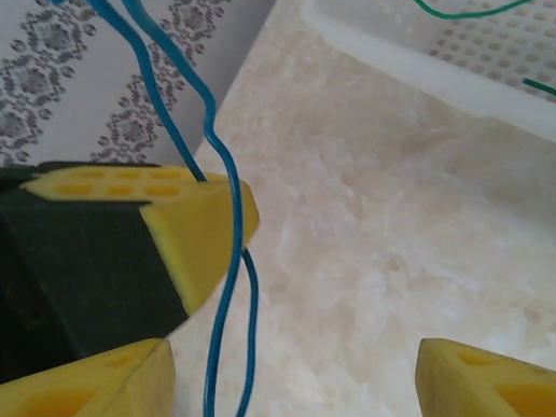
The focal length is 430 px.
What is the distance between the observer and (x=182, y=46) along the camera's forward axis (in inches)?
23.33

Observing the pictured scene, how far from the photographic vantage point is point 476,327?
247 mm

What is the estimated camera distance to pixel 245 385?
0.352 metres

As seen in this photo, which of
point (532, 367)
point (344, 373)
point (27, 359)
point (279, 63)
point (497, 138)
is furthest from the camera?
point (279, 63)

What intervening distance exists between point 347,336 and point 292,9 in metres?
0.417

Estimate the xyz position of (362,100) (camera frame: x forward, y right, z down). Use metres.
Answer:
(0.385, 0.078, -0.099)

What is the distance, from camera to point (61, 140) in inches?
21.69

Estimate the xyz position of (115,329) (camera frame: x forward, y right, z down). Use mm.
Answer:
(118, -44, 33)

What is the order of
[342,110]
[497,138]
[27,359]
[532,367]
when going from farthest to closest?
[342,110] > [497,138] > [27,359] > [532,367]

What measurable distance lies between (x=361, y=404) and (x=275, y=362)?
90mm

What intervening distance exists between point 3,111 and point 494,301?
0.550 meters

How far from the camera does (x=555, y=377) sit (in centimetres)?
7.0

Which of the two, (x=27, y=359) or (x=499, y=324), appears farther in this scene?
(x=499, y=324)

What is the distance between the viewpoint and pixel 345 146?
0.382m

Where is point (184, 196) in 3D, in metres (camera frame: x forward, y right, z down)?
(0.121, -0.026, -0.003)

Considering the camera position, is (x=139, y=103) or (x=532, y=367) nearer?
(x=532, y=367)

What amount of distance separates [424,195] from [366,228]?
2.05 inches

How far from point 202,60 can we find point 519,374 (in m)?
0.613

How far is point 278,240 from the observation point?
15.82 inches

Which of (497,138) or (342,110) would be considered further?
(342,110)

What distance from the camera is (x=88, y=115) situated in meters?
0.558

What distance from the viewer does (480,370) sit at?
0.073 meters

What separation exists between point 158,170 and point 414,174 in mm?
223
